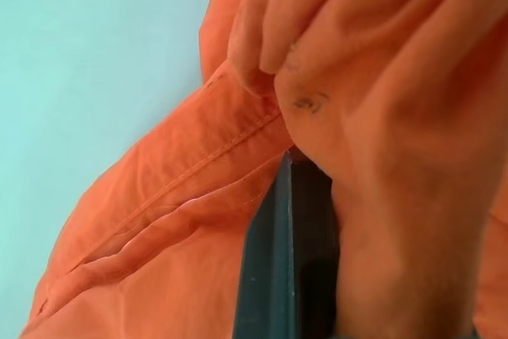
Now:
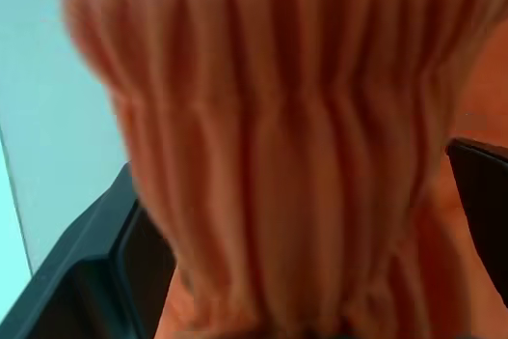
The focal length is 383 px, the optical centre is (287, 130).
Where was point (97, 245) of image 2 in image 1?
moved
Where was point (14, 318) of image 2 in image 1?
on the gripper
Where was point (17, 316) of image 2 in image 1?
on the gripper
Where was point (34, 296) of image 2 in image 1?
on the gripper
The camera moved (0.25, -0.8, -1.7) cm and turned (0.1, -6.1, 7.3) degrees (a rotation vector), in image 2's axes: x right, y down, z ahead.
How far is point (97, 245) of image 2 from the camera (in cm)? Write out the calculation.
In image 1: it moved, so can't triangulate
Depth ≈ 6.1 cm
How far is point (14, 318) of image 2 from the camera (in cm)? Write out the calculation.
In image 1: it moves with the camera, so can't triangulate
Depth ≈ 5.5 cm
